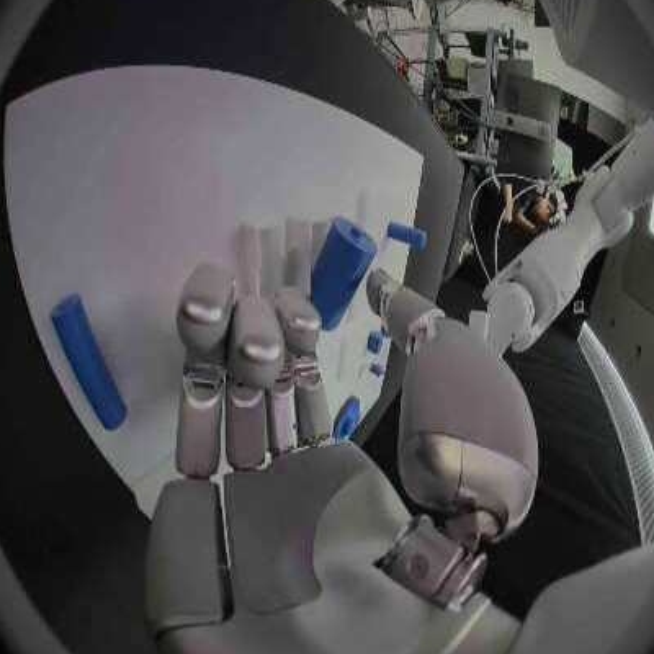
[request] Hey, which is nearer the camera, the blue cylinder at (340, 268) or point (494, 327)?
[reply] The blue cylinder at (340, 268).
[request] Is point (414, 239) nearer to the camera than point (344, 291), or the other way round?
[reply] Point (344, 291).
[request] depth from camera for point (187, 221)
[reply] Roughly 89 mm.
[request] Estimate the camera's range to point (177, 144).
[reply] Roughly 72 mm.
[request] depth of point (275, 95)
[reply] Roughly 96 mm.
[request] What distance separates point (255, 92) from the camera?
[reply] Roughly 88 mm.
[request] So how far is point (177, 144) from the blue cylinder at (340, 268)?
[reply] Roughly 111 mm.
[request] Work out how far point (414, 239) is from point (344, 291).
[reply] Roughly 111 mm.
